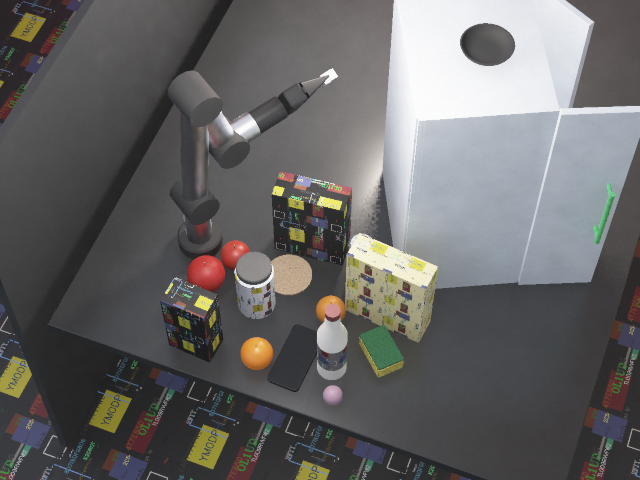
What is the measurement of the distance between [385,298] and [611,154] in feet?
1.761

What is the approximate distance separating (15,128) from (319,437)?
4.076ft

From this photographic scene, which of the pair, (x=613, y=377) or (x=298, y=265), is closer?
(x=298, y=265)

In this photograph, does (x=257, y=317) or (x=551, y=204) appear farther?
(x=257, y=317)

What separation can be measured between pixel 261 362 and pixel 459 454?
433mm

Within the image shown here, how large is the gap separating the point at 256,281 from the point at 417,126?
510 mm

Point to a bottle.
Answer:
(332, 345)

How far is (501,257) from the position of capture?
265.9cm

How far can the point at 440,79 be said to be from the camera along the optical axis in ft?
7.553

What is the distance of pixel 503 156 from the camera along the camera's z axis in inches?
93.00

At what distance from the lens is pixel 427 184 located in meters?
2.415

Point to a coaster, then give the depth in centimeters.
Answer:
(291, 274), 275.6 centimeters

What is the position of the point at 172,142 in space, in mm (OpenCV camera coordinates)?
(-337, -223, 2954)

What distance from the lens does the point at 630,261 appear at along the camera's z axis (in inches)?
109.40

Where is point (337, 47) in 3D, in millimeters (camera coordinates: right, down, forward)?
(42, -463, 3110)

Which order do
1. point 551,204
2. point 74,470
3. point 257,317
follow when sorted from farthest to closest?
point 74,470
point 257,317
point 551,204

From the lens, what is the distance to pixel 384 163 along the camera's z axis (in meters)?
2.849

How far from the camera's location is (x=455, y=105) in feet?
7.447

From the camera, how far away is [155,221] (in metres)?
2.835
